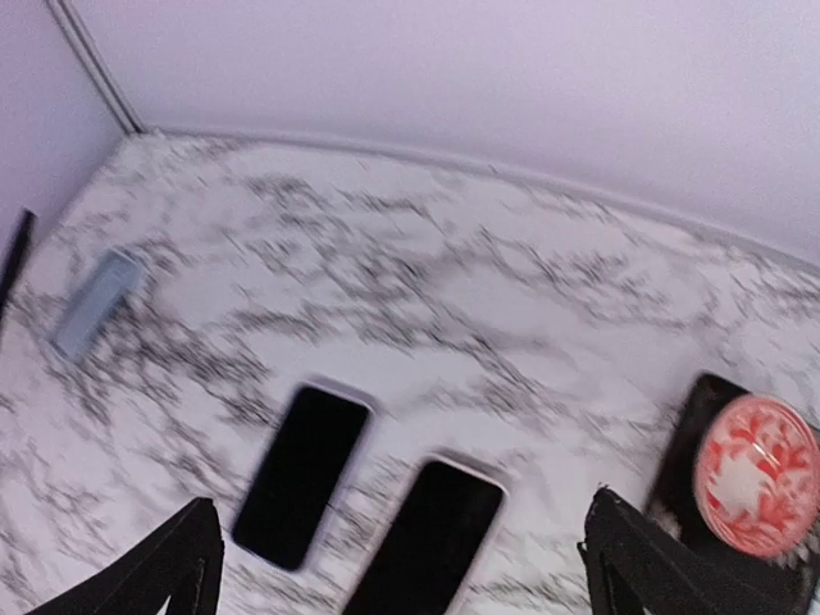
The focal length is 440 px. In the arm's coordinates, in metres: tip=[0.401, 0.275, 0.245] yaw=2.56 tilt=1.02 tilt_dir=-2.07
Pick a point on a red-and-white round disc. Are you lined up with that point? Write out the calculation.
Red-and-white round disc: pixel (754, 470)
Spot straight below the gripper: (444, 543)
Error right in the picture ≈ 0.251 m
Error up in the picture ≈ 0.015 m
Picture right, in the arm's axes = (cos(yaw), sin(yaw)) = (cos(2.56), sin(2.56)) = (-0.836, 0.549)
Picture up, in the arm's axes = (-sin(yaw), cos(yaw)) = (-0.549, -0.836)
Move = error right × picture right + error up × picture up = 0.251 × (-0.836, 0.549) + 0.015 × (-0.549, -0.836) = (-0.218, 0.125) m
Target = tip + move = (0.401, 0.275) + (-0.218, 0.125) = (0.183, 0.400) m
Distance to move = √((-0.218)² + 0.125²) = 0.251 m
Lined up (within 0.02 m)? 0.251 ≥ 0.02, so no
